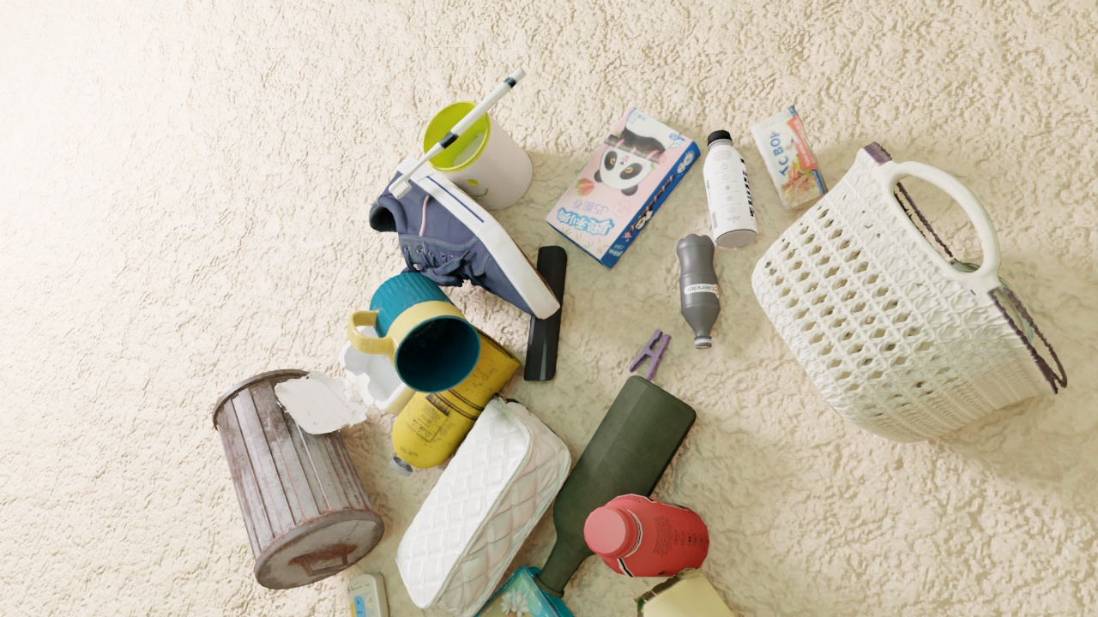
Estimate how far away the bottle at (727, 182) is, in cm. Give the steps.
Endpoints: (719, 129), (737, 248)
Actual size ≈ 11.6 cm
Apparent size = √((737 − 719)² + (248 − 129)²) = 120 px
Focal length ≈ 790 px
Depth = focal length × actual size ÷ apparent size = 790 × 11.6 ÷ 120 = 76.4 cm
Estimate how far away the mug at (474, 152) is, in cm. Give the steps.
Endpoints: (432, 118), (524, 194)
Actual size ≈ 13.2 cm
Apparent size = √((524 − 432)² + (194 − 118)²) = 119 px
Depth = focal length × actual size ÷ apparent size = 790 × 13.2 ÷ 119 = 87.6 cm
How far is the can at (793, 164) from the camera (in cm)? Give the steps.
Endpoints: (772, 116), (809, 203)
Actual size ≈ 8.6 cm
Apparent size = √((809 − 772)² + (203 − 116)²) = 95 px
Depth = focal length × actual size ÷ apparent size = 790 × 8.6 ÷ 95 = 71.5 cm
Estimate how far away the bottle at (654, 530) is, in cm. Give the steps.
Endpoints: (584, 523), (707, 553)
Actual size ≈ 10.1 cm
Apparent size = √((707 − 584)² + (553 − 523)²) = 127 px
Depth = focal length × actual size ÷ apparent size = 790 × 10.1 ÷ 127 = 62.8 cm
